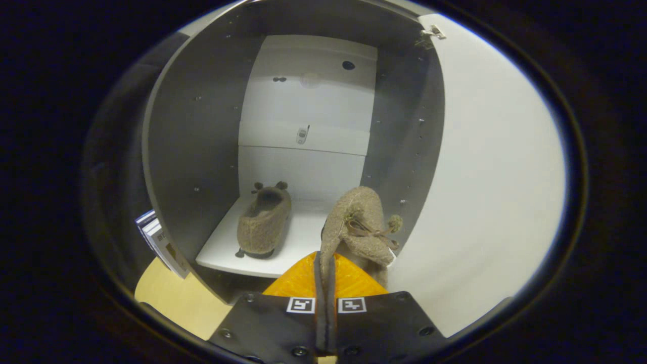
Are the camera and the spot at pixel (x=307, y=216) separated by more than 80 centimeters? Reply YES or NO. NO.
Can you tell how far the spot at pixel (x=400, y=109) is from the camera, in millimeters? Roughly 272 millimeters.
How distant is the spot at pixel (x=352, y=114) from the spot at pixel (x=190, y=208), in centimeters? Roughly 43.3 centimeters.
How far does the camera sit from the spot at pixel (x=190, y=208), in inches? Roughly 7.2 inches.
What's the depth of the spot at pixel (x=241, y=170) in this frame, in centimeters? Roughly 40.6 centimeters.
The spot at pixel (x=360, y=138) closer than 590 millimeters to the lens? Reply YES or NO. YES.
